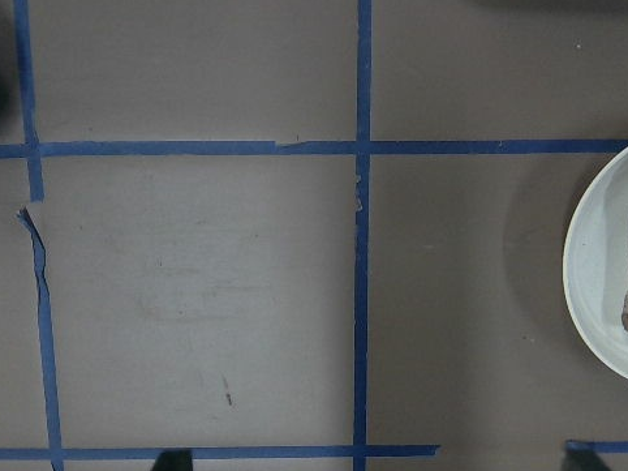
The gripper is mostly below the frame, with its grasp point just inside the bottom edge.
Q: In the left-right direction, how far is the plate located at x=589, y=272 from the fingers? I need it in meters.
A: 0.183 m right
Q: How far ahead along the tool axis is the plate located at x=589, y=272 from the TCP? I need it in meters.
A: 0.297 m
